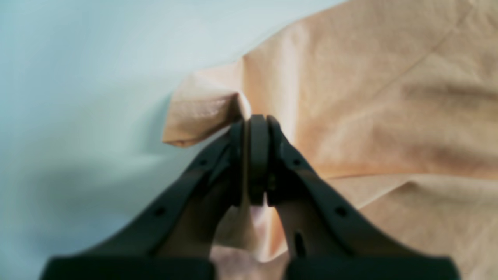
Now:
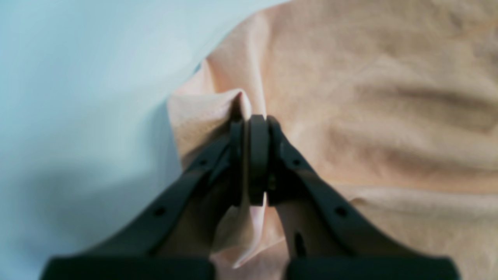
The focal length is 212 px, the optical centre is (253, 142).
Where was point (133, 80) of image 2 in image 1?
[175, 78]
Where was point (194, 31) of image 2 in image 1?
[233, 31]
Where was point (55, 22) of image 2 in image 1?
[102, 25]
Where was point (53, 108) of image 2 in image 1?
[102, 105]
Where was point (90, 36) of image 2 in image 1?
[134, 38]
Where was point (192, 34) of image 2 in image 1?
[231, 35]
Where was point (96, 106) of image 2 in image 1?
[141, 103]
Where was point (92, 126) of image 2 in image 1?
[137, 121]
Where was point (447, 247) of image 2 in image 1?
[483, 239]
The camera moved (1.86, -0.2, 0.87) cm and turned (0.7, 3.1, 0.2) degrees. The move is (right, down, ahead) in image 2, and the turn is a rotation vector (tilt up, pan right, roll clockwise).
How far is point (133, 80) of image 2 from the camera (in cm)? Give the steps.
Same point in image 1: (175, 78)
Lens distortion: small
With the camera's turn undone = (175, 78) rotated by (-0.7, -3.1, -0.2) degrees = (162, 80)
Parallax in x = 162 - 133 = 29 px
Pixels from centre = 162 - 253 = -91 px
Depth = (focal length * move right - pixels from centre * move ahead) / parallax = (212 * 1.86 - (-91) * 0.87) / 29 = (394.32 - (-79.17)) / 29 = 473.49 / 29 = 16.3 cm
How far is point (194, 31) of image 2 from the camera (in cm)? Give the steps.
Same point in image 1: (233, 31)
Lens distortion: small
With the camera's turn undone = (233, 31) rotated by (-0.7, -3.1, -0.2) degrees = (221, 34)
Parallax in x = 221 - 194 = 27 px
Pixels from centre = 221 - 253 = -32 px
Depth = (focal length * move right - pixels from centre * move ahead) / parallax = (212 * 1.86 - (-32) * 0.87) / 27 = (394.32 - (-27.84)) / 27 = 422.16 / 27 = 15.6 cm
